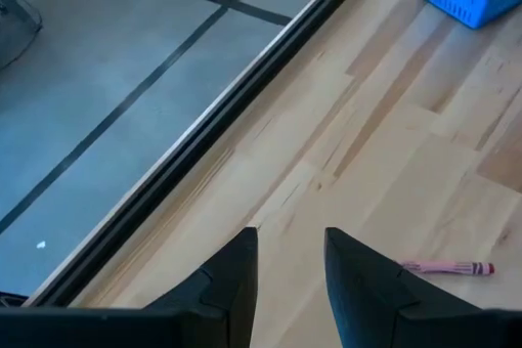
1. The blue basket @ [474, 18], relative to the gripper: left side or right side?
Right.
2. what's the forward distance to the blue basket @ [474, 18] from the fingertips along the tool axis
(in centimeters)
28.9 cm.
